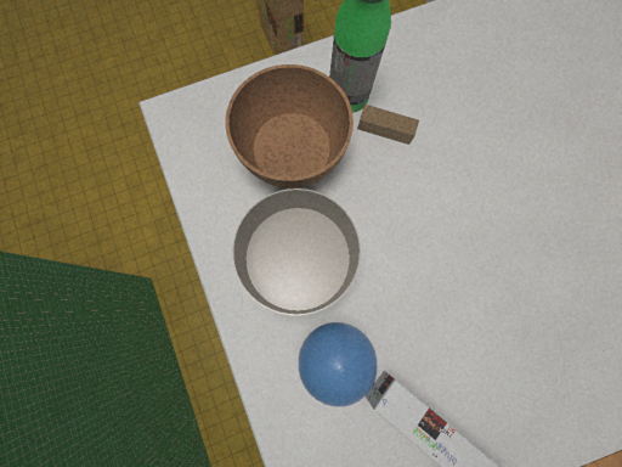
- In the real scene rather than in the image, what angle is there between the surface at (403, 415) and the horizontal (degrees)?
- 0°
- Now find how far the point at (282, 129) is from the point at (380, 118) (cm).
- 10.1 cm
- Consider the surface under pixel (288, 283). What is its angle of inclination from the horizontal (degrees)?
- 0°
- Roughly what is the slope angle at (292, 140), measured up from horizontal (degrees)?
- 0°
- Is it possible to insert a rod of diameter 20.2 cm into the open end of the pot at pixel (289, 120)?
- No
